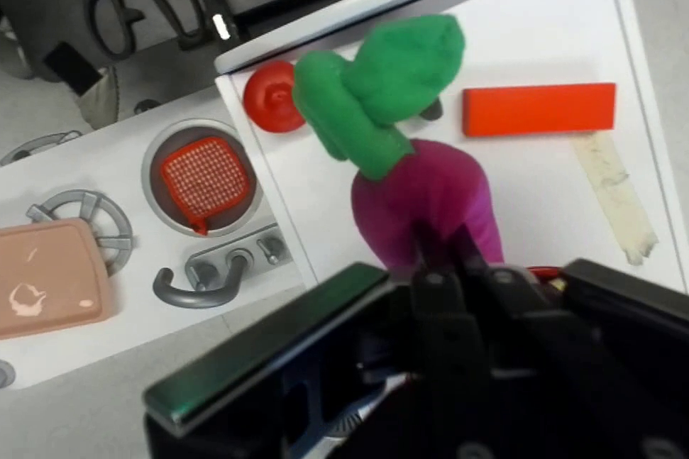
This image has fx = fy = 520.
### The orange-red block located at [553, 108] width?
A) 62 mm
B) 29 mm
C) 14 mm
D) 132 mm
B

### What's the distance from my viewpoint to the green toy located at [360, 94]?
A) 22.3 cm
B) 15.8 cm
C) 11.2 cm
B

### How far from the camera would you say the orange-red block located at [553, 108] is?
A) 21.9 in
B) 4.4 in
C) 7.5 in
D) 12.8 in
D

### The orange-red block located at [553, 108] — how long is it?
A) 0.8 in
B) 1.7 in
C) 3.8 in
C

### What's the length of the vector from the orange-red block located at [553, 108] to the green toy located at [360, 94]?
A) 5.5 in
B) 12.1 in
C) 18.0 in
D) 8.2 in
D

